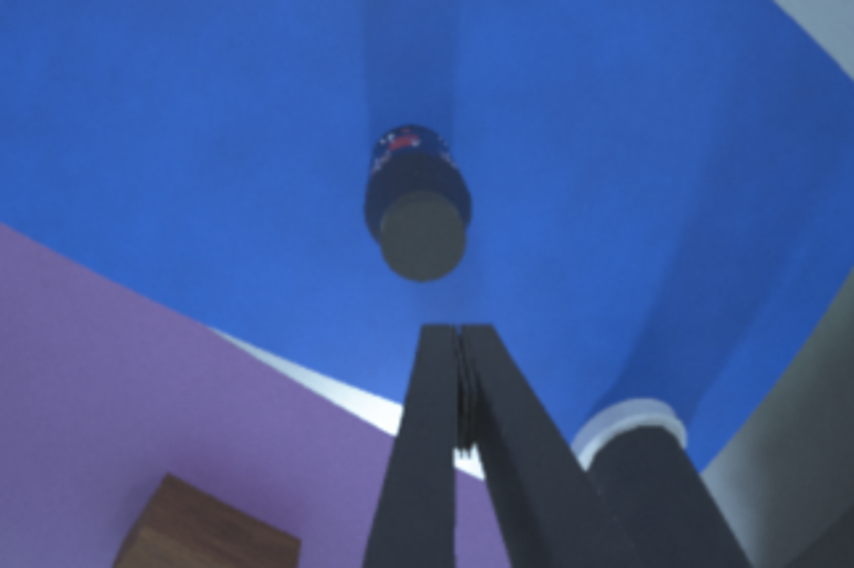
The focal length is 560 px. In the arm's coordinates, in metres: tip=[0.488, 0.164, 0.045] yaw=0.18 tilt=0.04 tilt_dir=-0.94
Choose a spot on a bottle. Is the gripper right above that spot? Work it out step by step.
Bottle: pixel (419, 215)
Spot straight below the gripper: (438, 265)
Gap right in the picture ~ -0.007 m
Gap up in the picture ~ 0.018 m
Picture right, in the arm's axes = (cos(yaw), sin(yaw)) = (cos(0.18), sin(0.18)) = (0.984, 0.179)
Picture up, in the arm's axes = (-sin(yaw), cos(yaw)) = (-0.179, 0.984)
Move = gap right * picture right + gap up * picture up = -0.007 * (0.984, 0.179) + 0.018 * (-0.179, 0.984) = (-0.010, 0.016) m
Target = tip + move = (0.488, 0.164) + (-0.010, 0.016) = (0.478, 0.180) m
Distance to move = sqrt((-0.010)**2 + 0.016**2) = 0.019 m
Lined up (within 0.02 m)? 0.019 < 0.02, so yes
